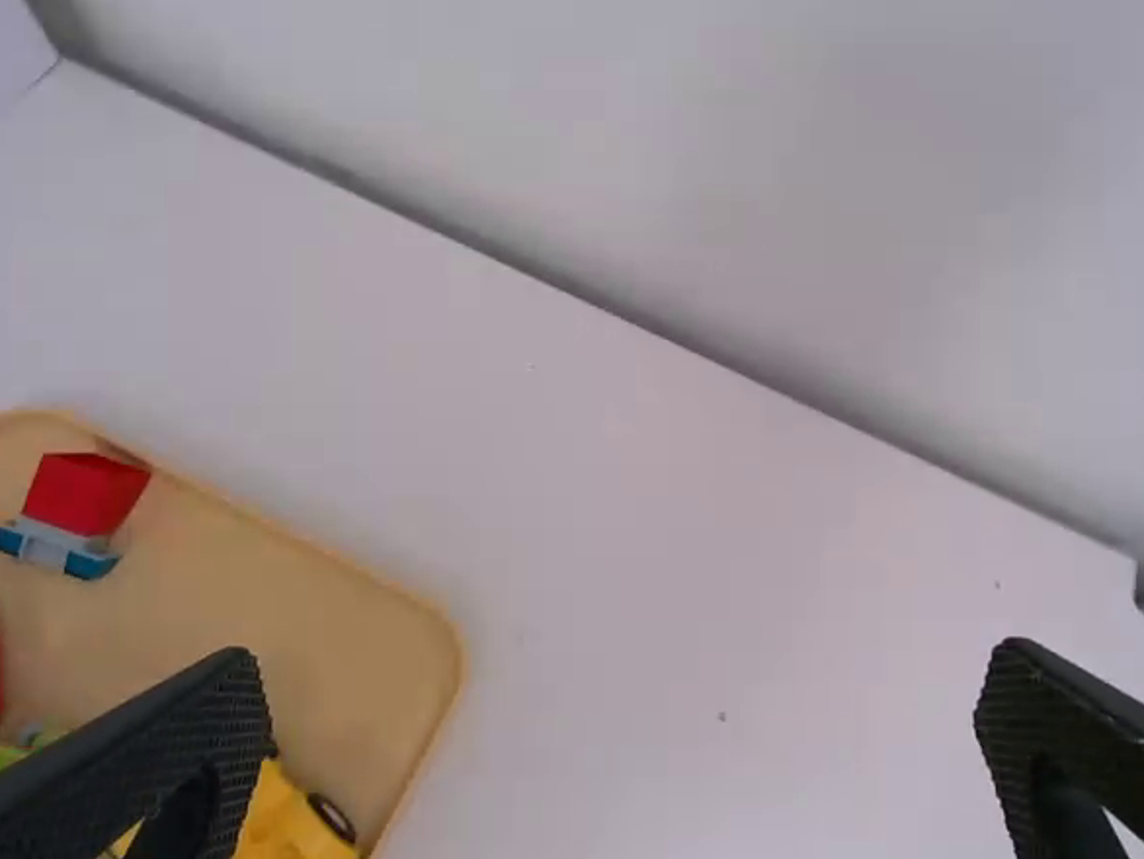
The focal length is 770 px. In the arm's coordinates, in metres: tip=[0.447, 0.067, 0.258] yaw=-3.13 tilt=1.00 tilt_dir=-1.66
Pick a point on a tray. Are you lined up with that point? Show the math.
Tray: at (276, 608)
Spot straight below the gripper: (527, 812)
Offset right in the picture ~ -0.124 m
Offset up in the picture ~ 0.085 m
Picture right, in the arm's axes = (cos(yaw), sin(yaw)) = (cos(-3.13), sin(-3.13)) = (-1.000, -0.012)
Picture up, in the arm's axes = (-sin(yaw), cos(yaw)) = (0.012, -1.000)
Move = offset right * picture right + offset up * picture up = -0.124 * (-1.000, -0.012) + 0.085 * (0.012, -1.000) = (0.125, -0.084) m
New position = tip + move = (0.447, 0.067) + (0.125, -0.084) = (0.572, -0.017) m
Length of the move = sqrt(0.125**2 + (-0.084)**2) = 0.151 m
Lined up (within 0.02 m)? 0.151 >= 0.02, so no
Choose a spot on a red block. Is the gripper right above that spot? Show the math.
Red block: at (88, 492)
Spot straight below the gripper: (527, 812)
Offset right in the picture ~ -0.209 m
Offset up in the picture ~ 0.125 m
Picture right, in the arm's axes = (cos(yaw), sin(yaw)) = (cos(-3.13), sin(-3.13)) = (-1.000, -0.012)
Picture up, in the arm's axes = (-sin(yaw), cos(yaw)) = (0.012, -1.000)
Move = offset right * picture right + offset up * picture up = -0.209 * (-1.000, -0.012) + 0.125 * (0.012, -1.000) = (0.210, -0.122) m
New position = tip + move = (0.447, 0.067) + (0.210, -0.122) = (0.657, -0.055) m
Length of the move = sqrt(0.210**2 + (-0.122)**2) = 0.243 m
Lined up (within 0.02 m)? 0.243 >= 0.02, so no
